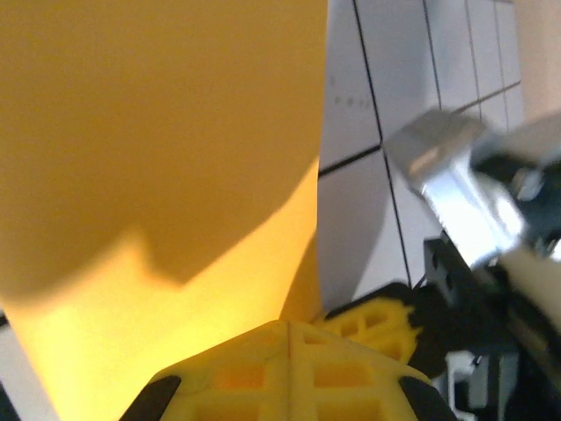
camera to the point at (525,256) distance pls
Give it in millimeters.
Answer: It's roughly 116 mm from the lens.
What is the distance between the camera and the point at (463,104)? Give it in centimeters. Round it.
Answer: It's about 31 cm away.
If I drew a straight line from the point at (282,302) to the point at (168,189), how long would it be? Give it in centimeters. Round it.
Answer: About 7 cm.
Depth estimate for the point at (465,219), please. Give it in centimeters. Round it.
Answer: The point at (465,219) sits about 9 cm away.
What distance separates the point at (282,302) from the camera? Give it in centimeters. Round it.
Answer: Close to 15 cm.
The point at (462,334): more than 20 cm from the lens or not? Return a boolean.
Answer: false
